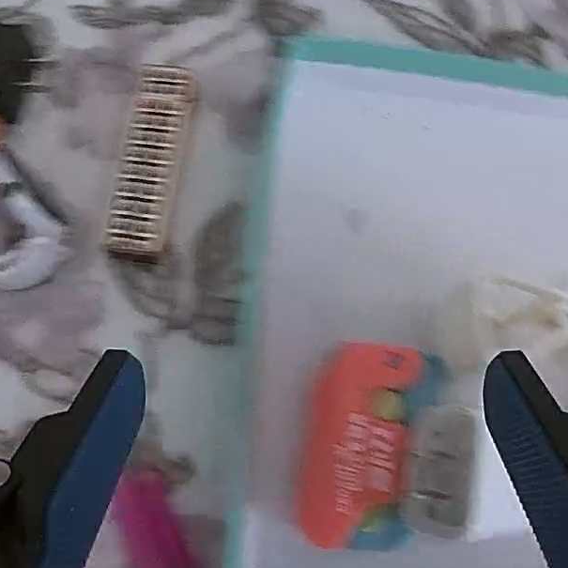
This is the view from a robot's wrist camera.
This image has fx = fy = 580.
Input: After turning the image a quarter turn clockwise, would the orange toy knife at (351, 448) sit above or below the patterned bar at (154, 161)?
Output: below
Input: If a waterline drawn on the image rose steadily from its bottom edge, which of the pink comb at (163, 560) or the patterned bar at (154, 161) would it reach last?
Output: the patterned bar
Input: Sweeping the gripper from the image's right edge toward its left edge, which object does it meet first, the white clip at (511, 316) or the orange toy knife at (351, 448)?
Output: the white clip
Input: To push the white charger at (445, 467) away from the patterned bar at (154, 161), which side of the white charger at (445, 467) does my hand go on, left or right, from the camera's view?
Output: left
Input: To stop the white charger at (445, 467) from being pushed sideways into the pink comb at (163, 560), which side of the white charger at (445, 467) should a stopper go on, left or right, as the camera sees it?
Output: left
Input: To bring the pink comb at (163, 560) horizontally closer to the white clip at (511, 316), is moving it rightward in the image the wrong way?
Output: no
